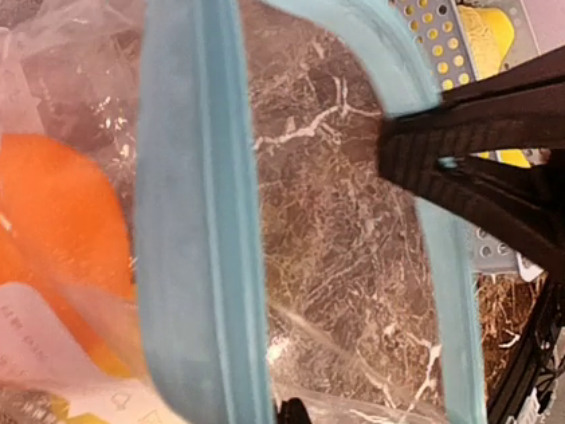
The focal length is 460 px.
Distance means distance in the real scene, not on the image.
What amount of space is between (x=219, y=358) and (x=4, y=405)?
0.166 meters

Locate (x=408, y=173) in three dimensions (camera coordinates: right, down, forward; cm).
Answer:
(3.2, -0.9, 11.5)

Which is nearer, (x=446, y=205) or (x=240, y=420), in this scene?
(x=240, y=420)

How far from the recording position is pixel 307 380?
28.1 cm

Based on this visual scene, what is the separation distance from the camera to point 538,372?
1.650ft

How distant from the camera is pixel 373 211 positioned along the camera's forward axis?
0.342 meters

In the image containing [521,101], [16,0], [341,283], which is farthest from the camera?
[341,283]

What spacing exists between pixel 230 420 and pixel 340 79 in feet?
1.003

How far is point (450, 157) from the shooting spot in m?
0.117

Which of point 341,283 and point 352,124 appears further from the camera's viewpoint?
point 352,124

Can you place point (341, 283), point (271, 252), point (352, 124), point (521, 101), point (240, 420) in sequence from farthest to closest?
point (352, 124)
point (341, 283)
point (271, 252)
point (521, 101)
point (240, 420)

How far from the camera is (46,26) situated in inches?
8.09

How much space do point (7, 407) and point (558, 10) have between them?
765 millimetres

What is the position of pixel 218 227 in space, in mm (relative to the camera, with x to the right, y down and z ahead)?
(-10, 2, 73)

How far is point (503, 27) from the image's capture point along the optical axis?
1.398ft

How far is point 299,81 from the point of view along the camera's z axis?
0.314m

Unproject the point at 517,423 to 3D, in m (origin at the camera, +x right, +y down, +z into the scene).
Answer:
(0.275, 0.253, 0.457)

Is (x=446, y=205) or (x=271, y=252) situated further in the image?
(x=271, y=252)

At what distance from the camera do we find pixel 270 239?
0.914 feet

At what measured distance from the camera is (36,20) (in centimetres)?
20.2

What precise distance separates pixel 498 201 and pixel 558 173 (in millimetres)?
27

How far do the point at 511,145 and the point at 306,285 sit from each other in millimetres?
205

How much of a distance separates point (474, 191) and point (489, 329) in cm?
38.1
